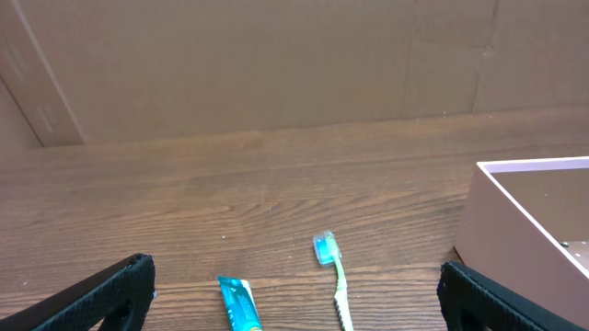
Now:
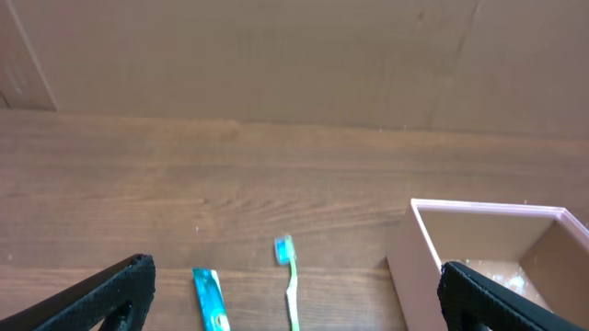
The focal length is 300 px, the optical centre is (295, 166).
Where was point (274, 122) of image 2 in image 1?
[300, 127]
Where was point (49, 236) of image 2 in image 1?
[66, 259]
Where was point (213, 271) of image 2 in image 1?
[243, 280]
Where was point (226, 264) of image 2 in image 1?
[259, 271]
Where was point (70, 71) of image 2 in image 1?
[93, 101]
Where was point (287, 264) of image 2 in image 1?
[331, 264]
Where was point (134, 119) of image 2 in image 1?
[157, 142]
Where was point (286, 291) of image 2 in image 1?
[334, 297]
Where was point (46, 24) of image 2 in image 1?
[68, 57]
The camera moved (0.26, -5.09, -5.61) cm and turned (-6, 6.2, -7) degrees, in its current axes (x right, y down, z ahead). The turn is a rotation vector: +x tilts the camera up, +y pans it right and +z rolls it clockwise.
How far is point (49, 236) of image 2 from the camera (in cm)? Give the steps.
Match in image 1: (66, 259)
Lens distortion: small
With the camera's turn undone = (66, 259) rotated by (6, -6.2, 7) degrees = (7, 200)
Disparity in x = 7 - 49 = -42 px
Pixels from centre = 7 - 295 = -288 px
Depth = (focal length * move right - pixels from centre * move ahead) / disparity = (300 * 0.26 - (-288) * (-5.61)) / (-42) = (78 - 1615.68) / (-42) = -1537.68 / (-42) = 36.6 cm
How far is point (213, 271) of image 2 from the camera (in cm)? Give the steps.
Match in image 1: (243, 280)
Lens distortion: small
With the camera's turn undone = (243, 280) rotated by (6, -6.2, 7) degrees = (199, 239)
Disparity in y = 239 - 271 = -32 px
Pixels from centre = 239 - 166 = 73 px
Depth = (focal length * move down - pixels from centre * move ahead) / disparity = (300 * (-5.09) - 73 * (-5.61)) / (-32) = (-1527 - (-409.53)) / (-32) = -1117.47 / (-32) = 34.9 cm
